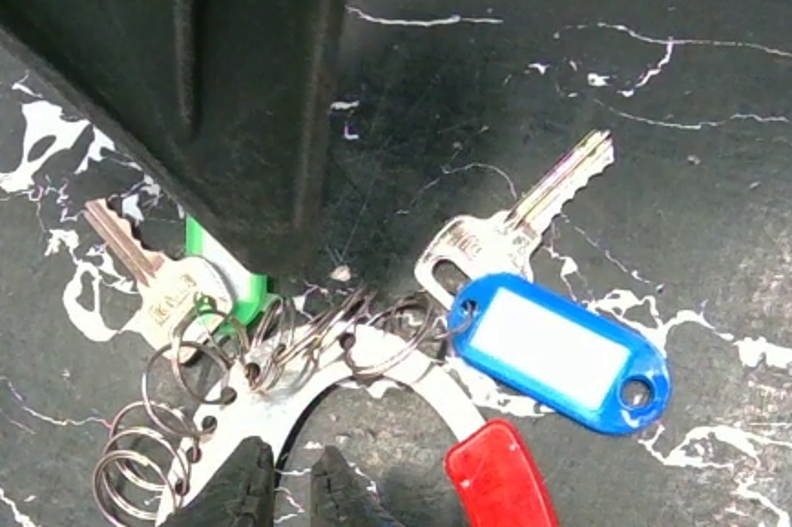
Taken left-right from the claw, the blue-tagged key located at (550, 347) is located 56 mm right.
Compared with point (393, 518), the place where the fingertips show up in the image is higher.
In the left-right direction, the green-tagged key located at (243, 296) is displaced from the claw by 12 mm left.
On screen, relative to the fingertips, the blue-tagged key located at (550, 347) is higher.
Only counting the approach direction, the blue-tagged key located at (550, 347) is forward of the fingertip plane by 29 mm.
